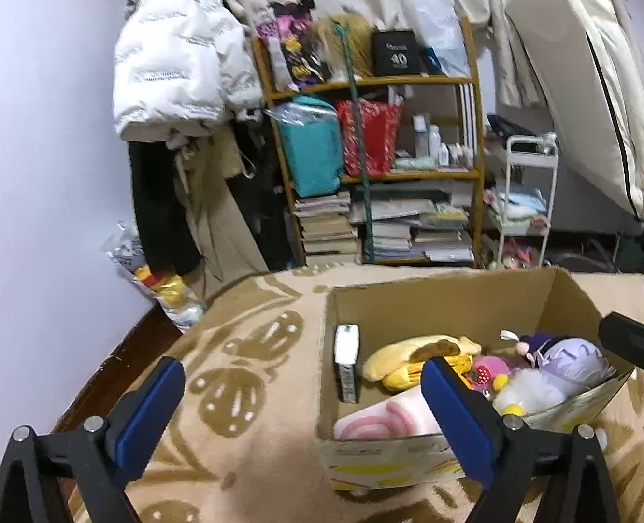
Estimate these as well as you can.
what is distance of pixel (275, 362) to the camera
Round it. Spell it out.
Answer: Thirty-four centimetres
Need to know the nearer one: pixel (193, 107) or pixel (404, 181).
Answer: Pixel (193, 107)
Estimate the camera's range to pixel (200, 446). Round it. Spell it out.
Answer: Twenty-five centimetres
